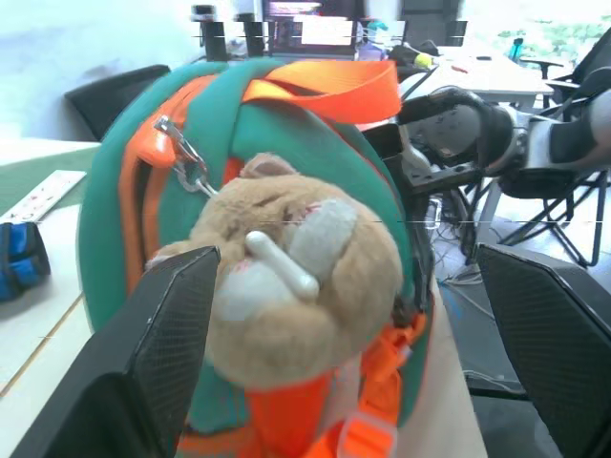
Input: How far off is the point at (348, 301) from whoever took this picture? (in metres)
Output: Approximately 0.119 metres
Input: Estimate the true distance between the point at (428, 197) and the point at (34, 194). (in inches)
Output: Approximately 23.8 inches
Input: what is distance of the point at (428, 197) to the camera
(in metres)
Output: Approximately 0.274 metres
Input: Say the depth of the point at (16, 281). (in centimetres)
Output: Approximately 41.0 centimetres
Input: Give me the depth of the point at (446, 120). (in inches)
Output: Approximately 11.6 inches
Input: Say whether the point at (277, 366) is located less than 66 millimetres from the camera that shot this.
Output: No
